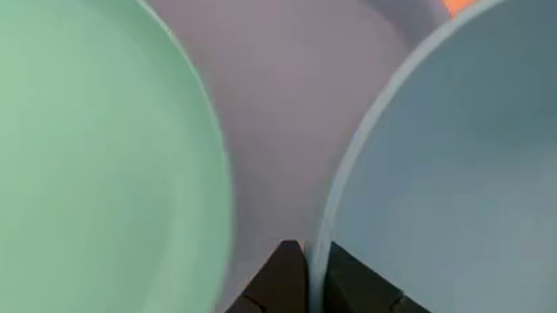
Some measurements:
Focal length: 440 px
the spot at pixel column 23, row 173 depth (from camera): 0.21 metres
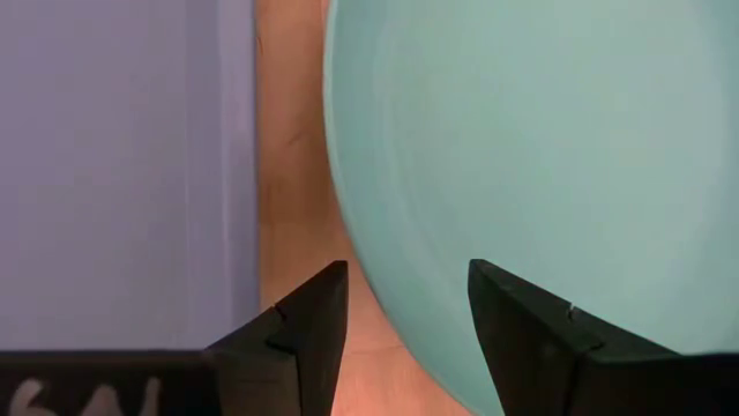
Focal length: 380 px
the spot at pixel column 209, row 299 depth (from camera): 0.12 metres
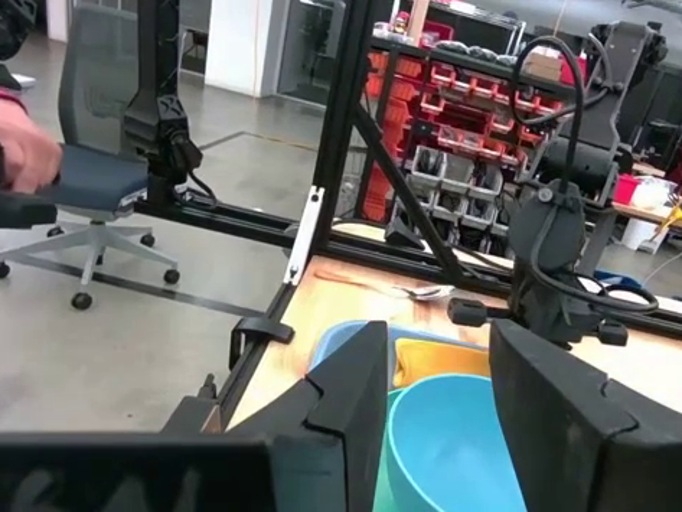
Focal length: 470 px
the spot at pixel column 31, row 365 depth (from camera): 1.53 metres
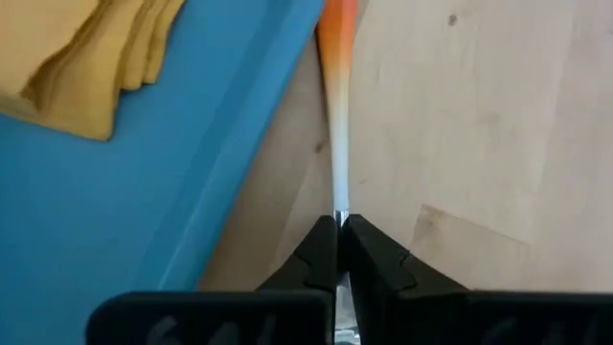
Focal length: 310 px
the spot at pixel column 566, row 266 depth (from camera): 0.12 metres
